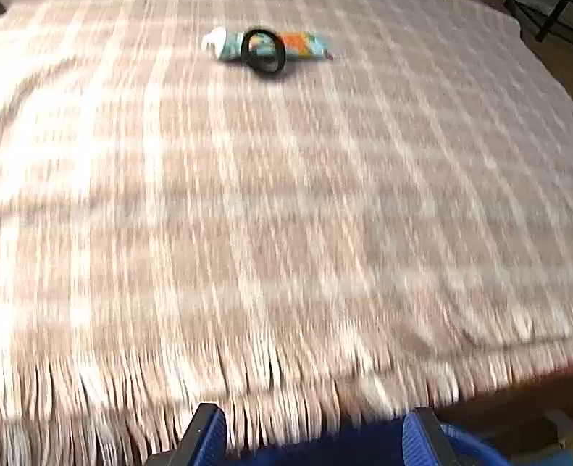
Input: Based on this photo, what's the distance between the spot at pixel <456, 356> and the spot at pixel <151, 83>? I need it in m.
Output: That's roughly 0.243 meters.
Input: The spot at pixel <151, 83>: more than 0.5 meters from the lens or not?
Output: no
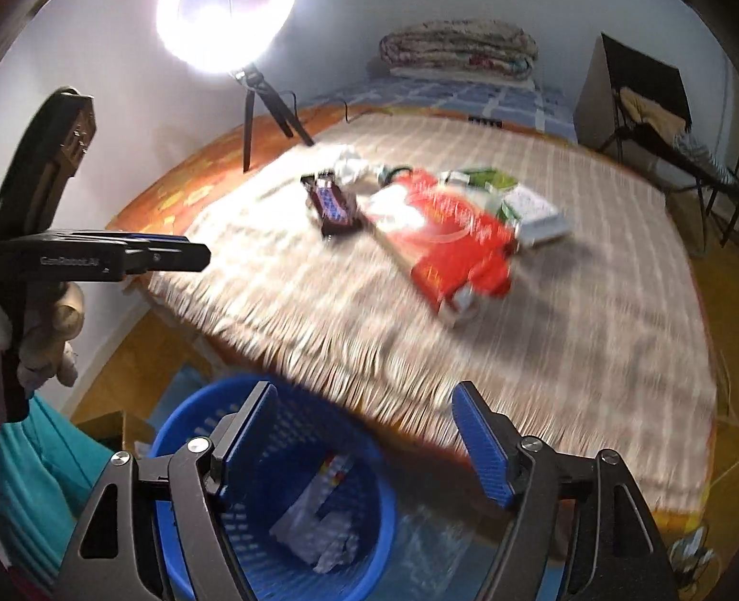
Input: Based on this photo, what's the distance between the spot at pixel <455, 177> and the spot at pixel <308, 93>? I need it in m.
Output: That's roughly 1.057 meters.
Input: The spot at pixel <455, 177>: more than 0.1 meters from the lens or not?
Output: yes
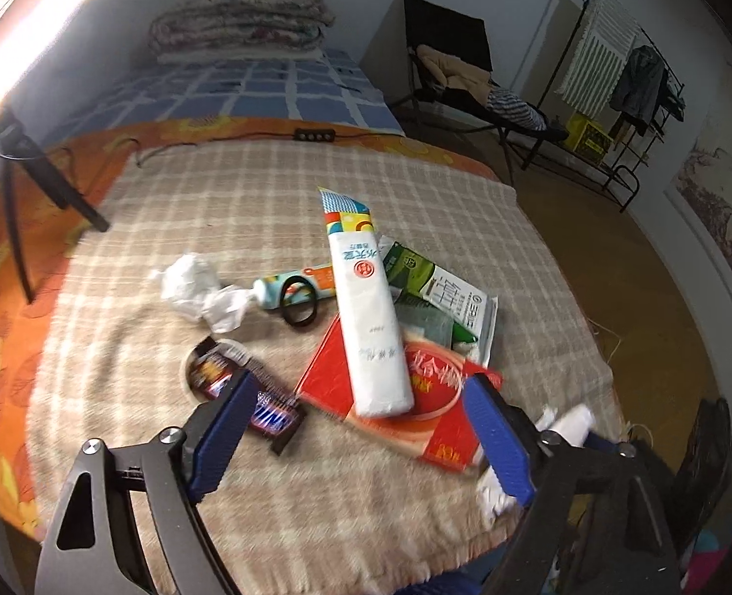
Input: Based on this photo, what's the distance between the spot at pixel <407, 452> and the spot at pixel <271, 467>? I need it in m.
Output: That's roughly 0.095 meters.
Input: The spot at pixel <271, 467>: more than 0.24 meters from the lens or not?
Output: no
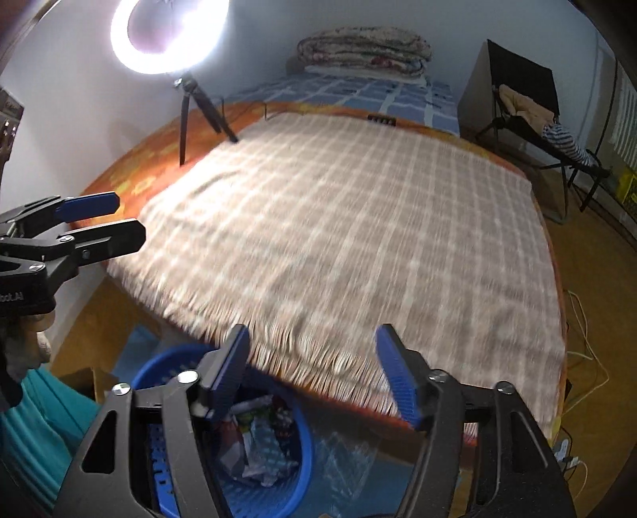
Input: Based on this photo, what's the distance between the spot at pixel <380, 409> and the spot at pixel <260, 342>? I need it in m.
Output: That's roughly 0.123 meters.
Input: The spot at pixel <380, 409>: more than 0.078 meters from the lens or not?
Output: yes
